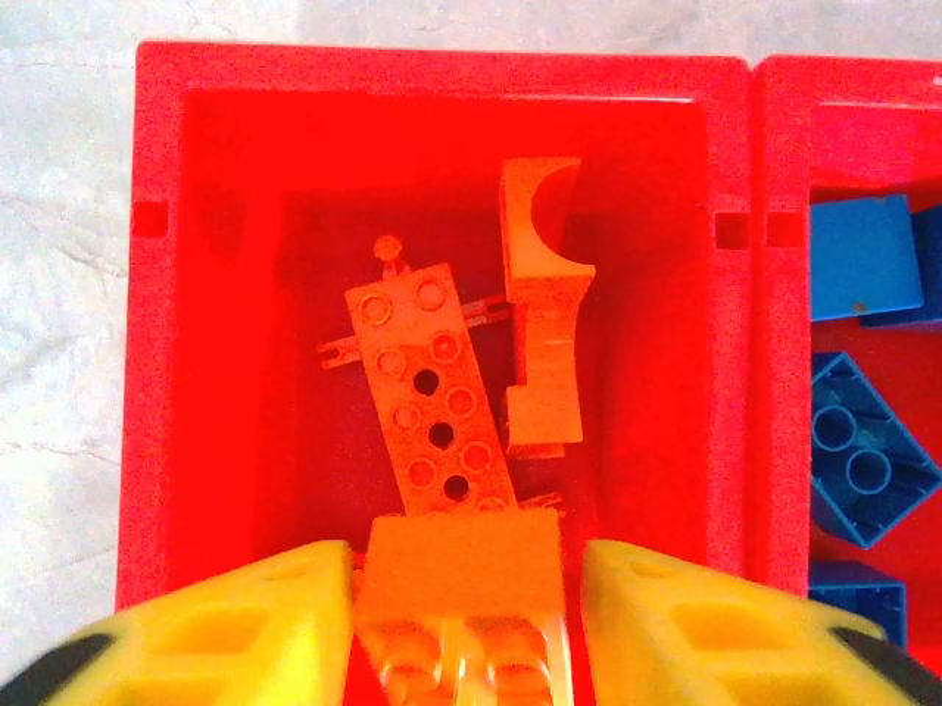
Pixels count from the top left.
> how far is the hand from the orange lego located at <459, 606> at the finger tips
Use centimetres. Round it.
roughly 1cm
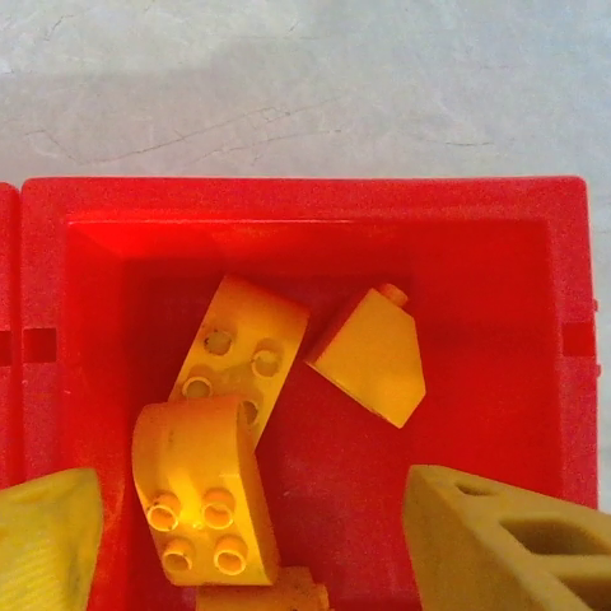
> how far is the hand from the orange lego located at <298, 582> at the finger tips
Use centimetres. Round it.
roughly 8cm
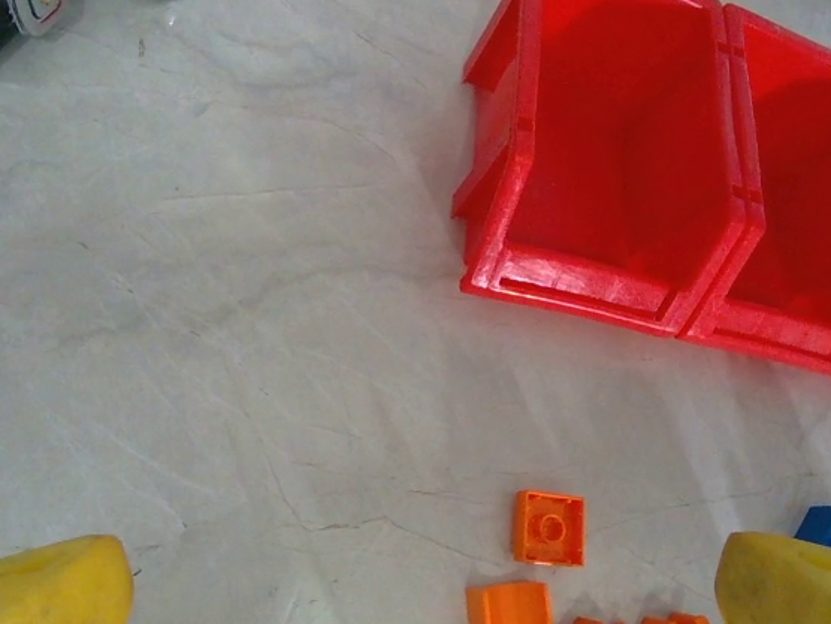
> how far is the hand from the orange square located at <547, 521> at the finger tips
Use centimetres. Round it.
roughly 20cm
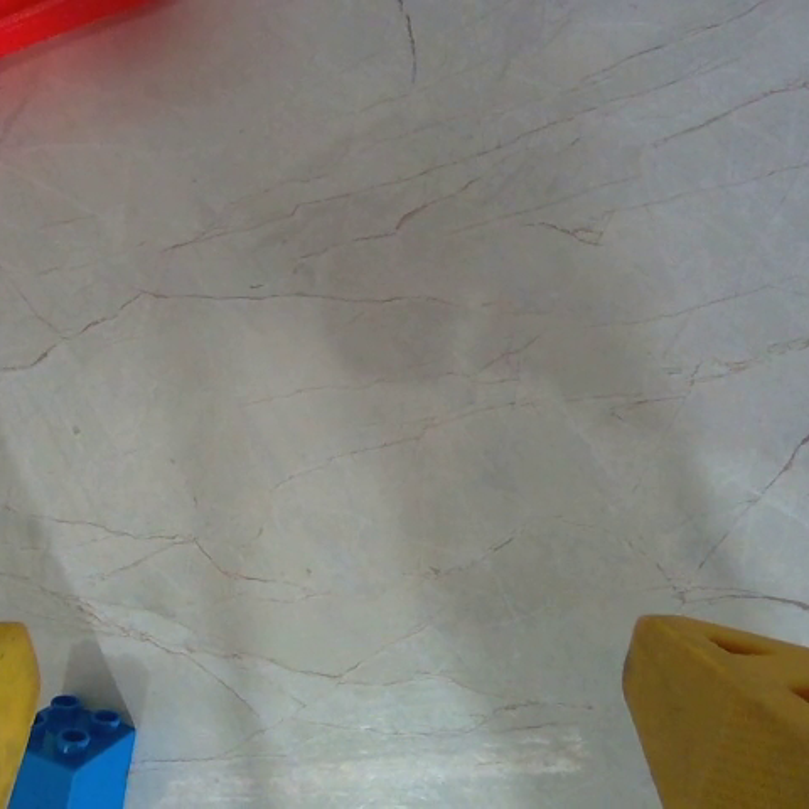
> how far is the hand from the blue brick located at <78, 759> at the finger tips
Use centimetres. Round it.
roughly 14cm
